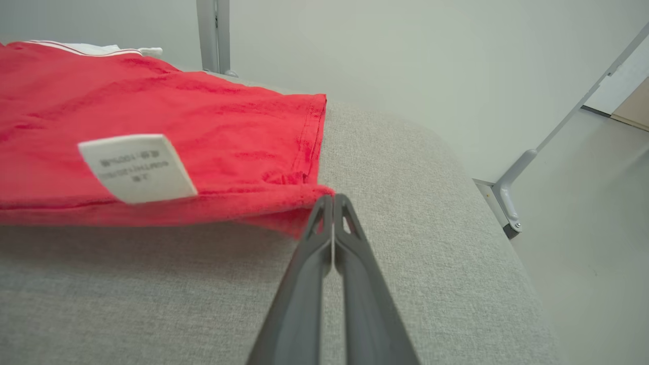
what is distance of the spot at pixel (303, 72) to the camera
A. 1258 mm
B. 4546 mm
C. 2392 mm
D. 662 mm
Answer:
D. 662 mm
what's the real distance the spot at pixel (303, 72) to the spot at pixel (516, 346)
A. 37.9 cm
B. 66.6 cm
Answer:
B. 66.6 cm
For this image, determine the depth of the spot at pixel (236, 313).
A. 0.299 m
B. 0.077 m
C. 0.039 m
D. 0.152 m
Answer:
D. 0.152 m
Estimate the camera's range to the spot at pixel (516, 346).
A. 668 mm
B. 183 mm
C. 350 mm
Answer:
B. 183 mm
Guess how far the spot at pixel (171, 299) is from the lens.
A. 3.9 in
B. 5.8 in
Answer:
B. 5.8 in
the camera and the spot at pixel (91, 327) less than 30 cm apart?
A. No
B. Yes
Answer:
B. Yes
